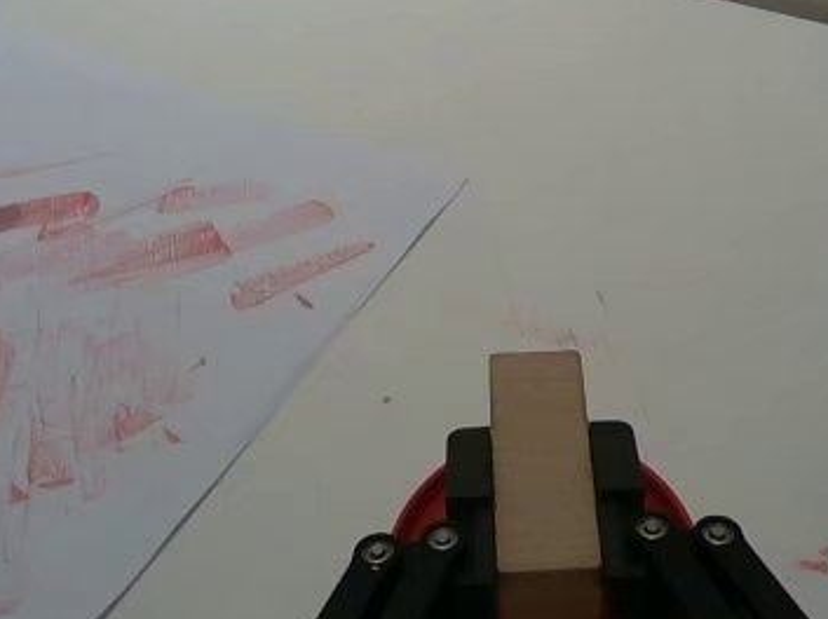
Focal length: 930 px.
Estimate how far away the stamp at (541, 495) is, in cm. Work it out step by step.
Physical size ≈ 1.6 cm
Edges: (494, 498), (594, 492)
Size in pixels = √((594 − 494)² + (498 − 492)²) = 100 px
Distance = focal length × physical size ÷ size in pixels = 930 × 1.6 ÷ 100 = 14.9 cm
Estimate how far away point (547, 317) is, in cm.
24.6
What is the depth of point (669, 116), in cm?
30.8
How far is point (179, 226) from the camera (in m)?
0.271
